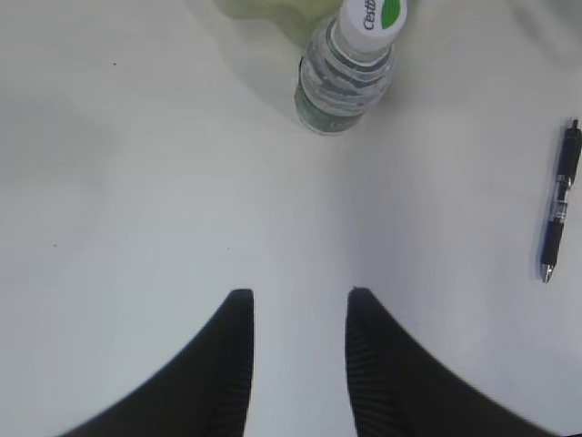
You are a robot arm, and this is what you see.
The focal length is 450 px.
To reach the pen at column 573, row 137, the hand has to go right.
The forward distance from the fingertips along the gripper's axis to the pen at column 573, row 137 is 298 mm.
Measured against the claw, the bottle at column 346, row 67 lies right.
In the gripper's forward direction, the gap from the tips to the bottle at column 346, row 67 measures 171 mm.
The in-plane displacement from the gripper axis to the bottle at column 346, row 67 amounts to 28 mm right and 56 mm up.
